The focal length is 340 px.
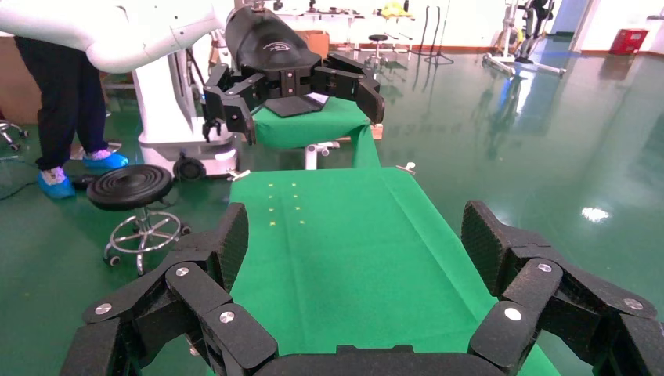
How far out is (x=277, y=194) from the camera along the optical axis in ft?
3.120

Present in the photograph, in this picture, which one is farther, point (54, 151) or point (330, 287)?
point (54, 151)

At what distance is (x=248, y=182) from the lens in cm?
99.3

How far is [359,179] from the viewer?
1050 millimetres

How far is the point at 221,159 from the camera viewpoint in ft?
6.246

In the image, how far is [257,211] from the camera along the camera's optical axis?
34.71 inches

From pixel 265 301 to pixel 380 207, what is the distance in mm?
416

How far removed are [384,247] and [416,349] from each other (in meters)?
0.257

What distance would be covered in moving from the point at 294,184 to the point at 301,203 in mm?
101

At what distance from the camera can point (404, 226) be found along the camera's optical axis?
2.824 ft

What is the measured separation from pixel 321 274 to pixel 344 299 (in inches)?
3.08

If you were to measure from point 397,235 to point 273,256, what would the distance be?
11.78 inches

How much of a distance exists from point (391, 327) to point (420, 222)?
1.095 feet

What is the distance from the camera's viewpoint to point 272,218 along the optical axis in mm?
858

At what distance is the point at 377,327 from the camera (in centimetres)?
61.7

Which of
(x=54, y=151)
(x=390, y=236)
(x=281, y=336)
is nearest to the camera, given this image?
(x=281, y=336)

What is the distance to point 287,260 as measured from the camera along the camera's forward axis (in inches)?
29.18

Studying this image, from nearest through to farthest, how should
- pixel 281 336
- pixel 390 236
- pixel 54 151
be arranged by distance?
pixel 281 336, pixel 390 236, pixel 54 151

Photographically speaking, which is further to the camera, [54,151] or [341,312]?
[54,151]

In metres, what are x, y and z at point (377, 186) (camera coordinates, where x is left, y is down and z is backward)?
(-0.129, -0.015, -1.018)

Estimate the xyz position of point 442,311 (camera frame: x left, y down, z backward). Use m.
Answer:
(-0.206, 0.227, -0.647)

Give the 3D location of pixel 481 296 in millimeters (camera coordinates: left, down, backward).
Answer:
(-293, 208, -675)

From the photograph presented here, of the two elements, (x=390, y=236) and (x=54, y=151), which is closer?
(x=390, y=236)
